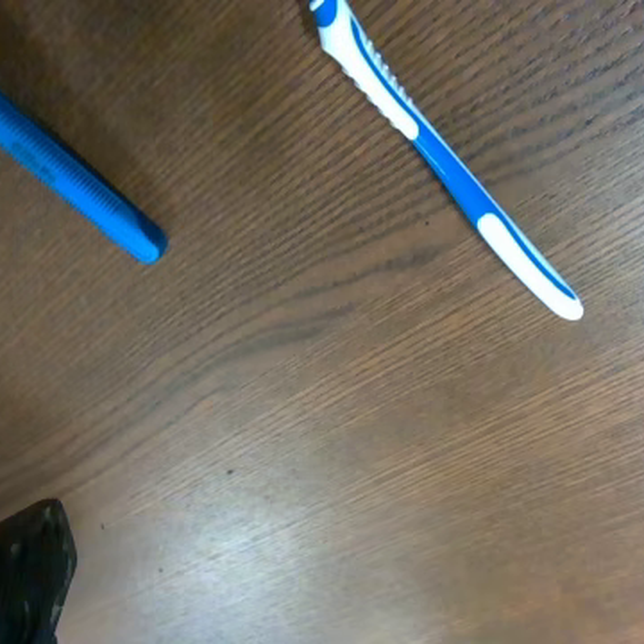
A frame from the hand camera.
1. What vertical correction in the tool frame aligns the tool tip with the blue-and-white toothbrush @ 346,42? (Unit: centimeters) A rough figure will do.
Up: 7cm.
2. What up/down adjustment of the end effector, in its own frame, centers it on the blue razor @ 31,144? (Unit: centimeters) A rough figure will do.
Up: 5cm.
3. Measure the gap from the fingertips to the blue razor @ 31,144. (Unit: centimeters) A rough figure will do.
Around 15cm.
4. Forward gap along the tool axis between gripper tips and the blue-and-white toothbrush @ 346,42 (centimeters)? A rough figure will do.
Around 10cm.
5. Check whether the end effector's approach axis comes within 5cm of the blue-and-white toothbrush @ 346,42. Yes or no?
No.
